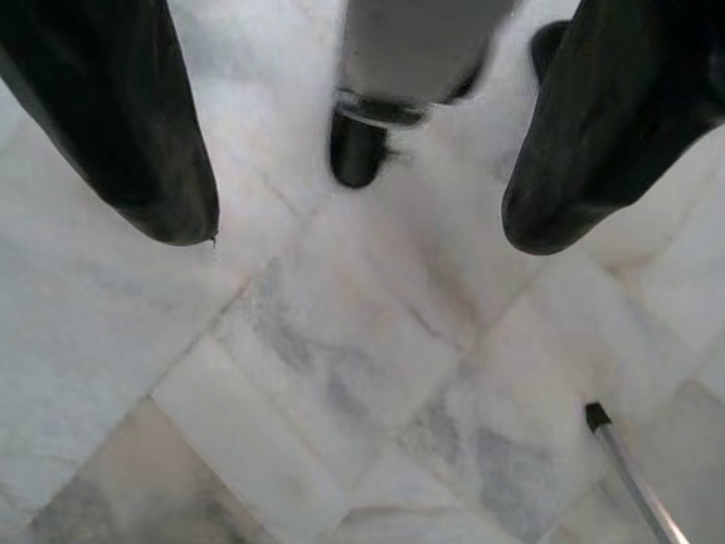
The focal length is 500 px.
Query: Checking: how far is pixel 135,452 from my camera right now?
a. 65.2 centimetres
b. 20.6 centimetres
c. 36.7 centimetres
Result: a
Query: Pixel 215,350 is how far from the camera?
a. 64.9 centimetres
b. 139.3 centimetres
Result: a
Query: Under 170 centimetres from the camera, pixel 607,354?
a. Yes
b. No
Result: a
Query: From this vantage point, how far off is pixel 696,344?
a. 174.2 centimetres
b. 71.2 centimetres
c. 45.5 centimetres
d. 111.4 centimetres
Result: b
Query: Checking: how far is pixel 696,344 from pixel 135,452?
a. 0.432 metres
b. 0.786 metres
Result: b
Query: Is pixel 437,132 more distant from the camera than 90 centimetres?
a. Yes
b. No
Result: b
